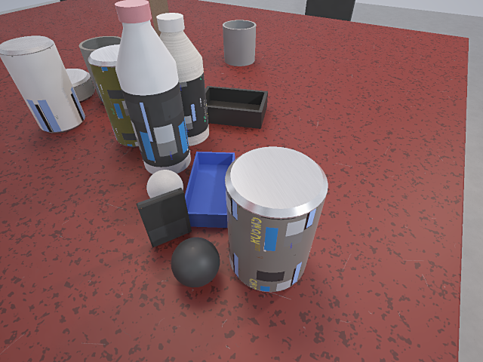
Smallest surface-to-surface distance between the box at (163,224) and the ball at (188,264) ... 2.7 cm
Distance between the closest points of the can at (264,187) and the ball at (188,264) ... 1.0 cm
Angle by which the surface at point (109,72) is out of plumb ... 0 degrees
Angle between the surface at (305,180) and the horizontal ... 0 degrees
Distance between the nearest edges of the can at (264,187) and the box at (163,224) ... 4.7 cm
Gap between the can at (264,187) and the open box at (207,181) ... 1.6 cm
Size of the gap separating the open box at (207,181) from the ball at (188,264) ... 3.4 cm
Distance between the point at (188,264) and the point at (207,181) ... 14.2 cm
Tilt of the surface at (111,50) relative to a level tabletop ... 0 degrees
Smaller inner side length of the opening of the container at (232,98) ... 6.1 cm
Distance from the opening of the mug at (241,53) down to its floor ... 6.9 cm
